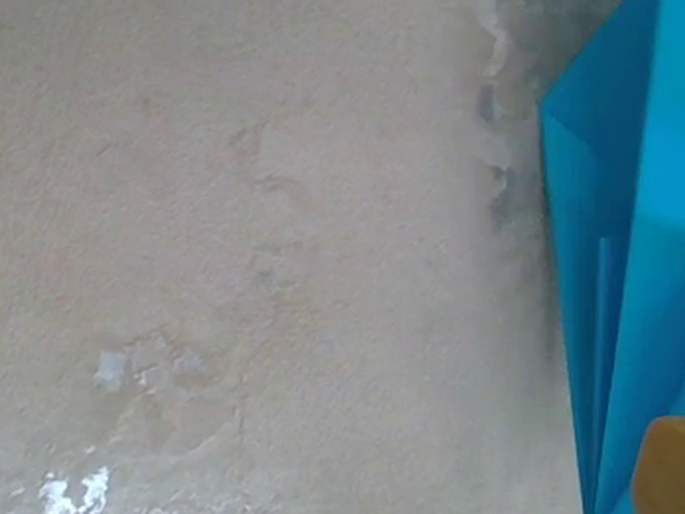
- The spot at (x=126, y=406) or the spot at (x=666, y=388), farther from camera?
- the spot at (x=666, y=388)
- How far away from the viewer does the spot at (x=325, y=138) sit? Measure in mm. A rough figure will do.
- 200 millimetres
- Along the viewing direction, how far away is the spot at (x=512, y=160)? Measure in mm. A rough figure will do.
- 243 millimetres
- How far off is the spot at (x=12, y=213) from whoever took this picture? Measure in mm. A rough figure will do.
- 156 millimetres
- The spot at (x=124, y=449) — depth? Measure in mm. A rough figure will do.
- 180 millimetres
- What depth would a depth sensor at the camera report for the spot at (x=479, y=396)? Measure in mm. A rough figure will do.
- 248 millimetres
